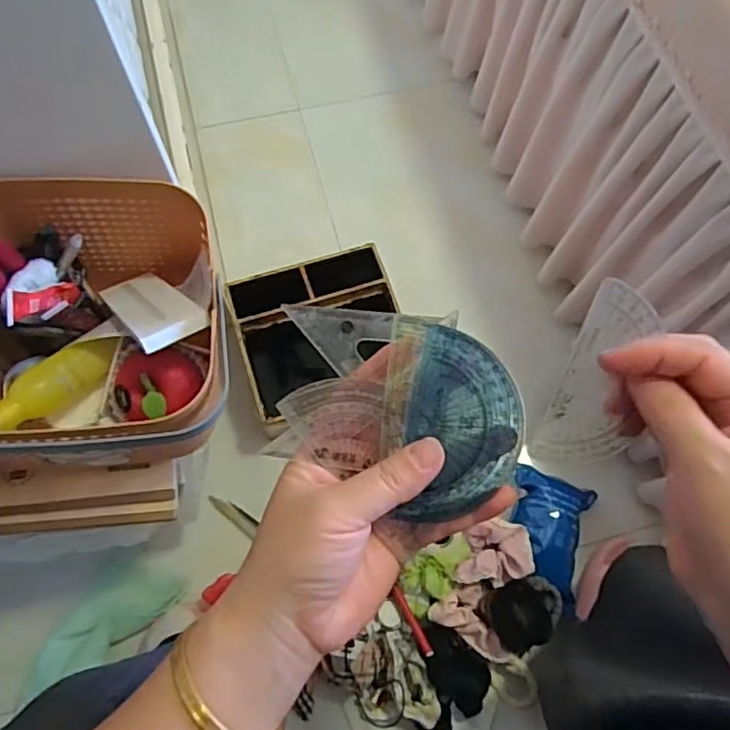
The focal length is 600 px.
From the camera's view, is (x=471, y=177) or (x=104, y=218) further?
(x=471, y=177)

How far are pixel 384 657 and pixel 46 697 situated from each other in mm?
433

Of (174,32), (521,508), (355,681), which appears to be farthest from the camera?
(174,32)

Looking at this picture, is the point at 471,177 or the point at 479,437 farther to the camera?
the point at 471,177

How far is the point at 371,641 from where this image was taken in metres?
0.697

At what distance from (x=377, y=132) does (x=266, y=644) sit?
0.931 metres

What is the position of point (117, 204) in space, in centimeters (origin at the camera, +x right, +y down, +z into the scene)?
(-23.3, -15.2, 56.4)

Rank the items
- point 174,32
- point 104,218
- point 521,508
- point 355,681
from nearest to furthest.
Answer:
point 104,218 < point 355,681 < point 521,508 < point 174,32

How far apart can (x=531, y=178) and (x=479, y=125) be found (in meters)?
0.172

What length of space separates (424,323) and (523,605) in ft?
1.683

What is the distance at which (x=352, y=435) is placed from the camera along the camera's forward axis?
0.286 metres

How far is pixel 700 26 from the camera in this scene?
0.548 m

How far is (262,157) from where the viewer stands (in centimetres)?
99.2

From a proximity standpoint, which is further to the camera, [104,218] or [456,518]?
[104,218]

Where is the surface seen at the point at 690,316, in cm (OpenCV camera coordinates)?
(34.6, -5.2, 63.5)

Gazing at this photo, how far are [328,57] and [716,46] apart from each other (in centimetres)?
72.4

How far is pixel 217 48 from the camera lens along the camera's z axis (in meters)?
1.075

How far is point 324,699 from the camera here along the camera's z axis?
0.708 metres

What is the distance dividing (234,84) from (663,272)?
2.588 feet

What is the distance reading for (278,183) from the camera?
972 millimetres

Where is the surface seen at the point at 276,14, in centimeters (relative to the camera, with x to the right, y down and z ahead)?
(-16.6, -65.5, 111.5)

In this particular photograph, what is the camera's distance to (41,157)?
577 mm

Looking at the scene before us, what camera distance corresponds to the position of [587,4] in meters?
0.693
